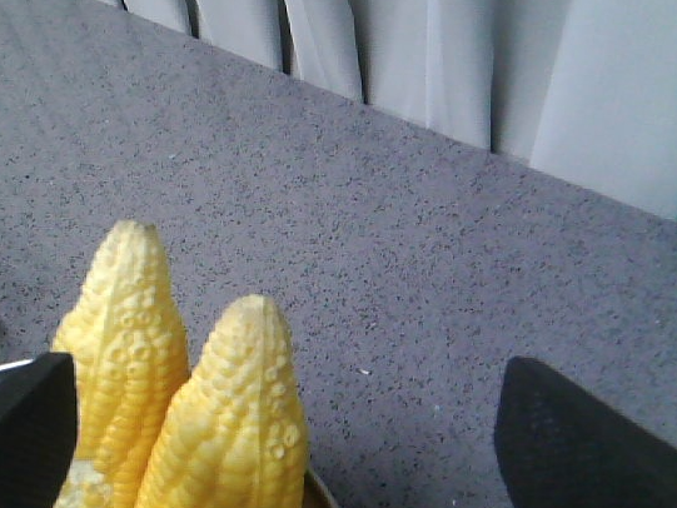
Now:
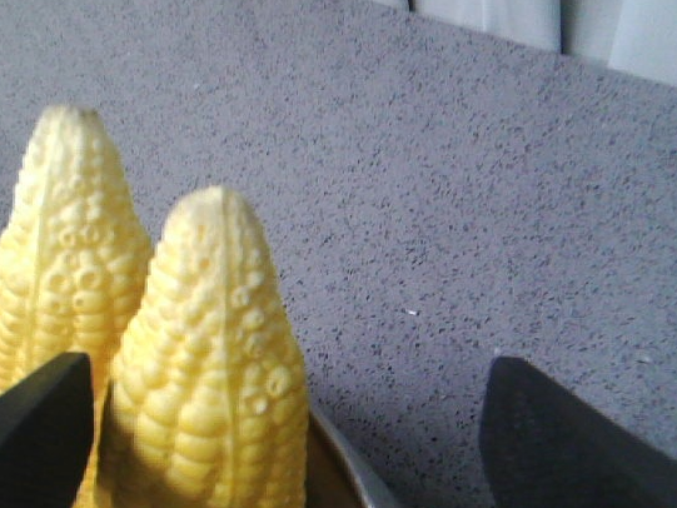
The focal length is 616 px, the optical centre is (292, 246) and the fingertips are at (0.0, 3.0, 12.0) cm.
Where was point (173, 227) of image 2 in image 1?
[226, 322]
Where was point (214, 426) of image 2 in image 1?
[247, 467]
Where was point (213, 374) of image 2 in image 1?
[249, 429]
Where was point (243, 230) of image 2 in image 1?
[276, 327]
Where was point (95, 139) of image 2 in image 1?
[154, 247]
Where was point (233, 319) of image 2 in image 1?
[265, 390]
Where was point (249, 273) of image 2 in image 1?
[277, 357]
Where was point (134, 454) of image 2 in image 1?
[185, 486]
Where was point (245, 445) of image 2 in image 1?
[267, 482]
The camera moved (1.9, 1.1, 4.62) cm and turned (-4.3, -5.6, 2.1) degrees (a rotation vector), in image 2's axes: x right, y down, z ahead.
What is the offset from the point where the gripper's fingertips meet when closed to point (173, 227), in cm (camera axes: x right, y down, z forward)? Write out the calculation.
In image 1: (226, 322)
Lens distortion: small
With the camera's turn undone = (226, 322) rotated by (4.3, 5.6, -2.1) degrees = (289, 276)
Disparity in x = 289 - 173 = 116 px
Pixels from centre = 289 - 292 = -3 px
Depth = (focal length · move right - pixels from centre · move ahead) / disparity = (616 · 1.9 - (-3) · 4.62) / 116 = (1170.4 - (-13.86)) / 116 = 1184.26 / 116 = 10.2 cm
Right of the camera = (x - centre x) · depth / focal length = (173 - 292) · 10.2 / 616 = -2.0 cm
Down from the camera = (y - centre y) · depth / focal length = (227 - 246) · 10.2 / 616 = -0.3 cm
From the fingertips = (right, down, depth) - fingertips = (-2.0, -0.3, 10.2) - (0.0, 3.0, 12.0) = (-2.0, -3.3, -1.8) cm
Would closing now pinch that exact spot? no
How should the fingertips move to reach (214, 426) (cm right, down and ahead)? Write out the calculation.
In image 1: (247, 467)
Lens distortion: small
With the camera's turn undone = (247, 467) rotated by (4.3, 5.6, -2.1) degrees = (315, 416)
Disparity in x = 315 - 214 = 101 px
Pixels from centre = 315 - 292 = 23 px
Depth = (focal length · move right - pixels from centre · move ahead) / disparity = (616 · 1.9 - 23 · 4.62) / 101 = (1170.4 - 106.26) / 101 = 1064.14 / 101 = 10.5 cm
Right of the camera = (x - centre x) · depth / focal length = (214 - 292) · 10.5 / 616 = -1.3 cm
Down from the camera = (y - centre y) · depth / focal length = (426 - 246) · 10.5 / 616 = 3.1 cm
From the fingertips = (right, down, depth) - fingertips = (-1.3, 3.1, 10.5) - (0.0, 3.0, 12.0) = (-1.3, 0.1, -1.5) cm
Would closing now pinch that exact spot? yes
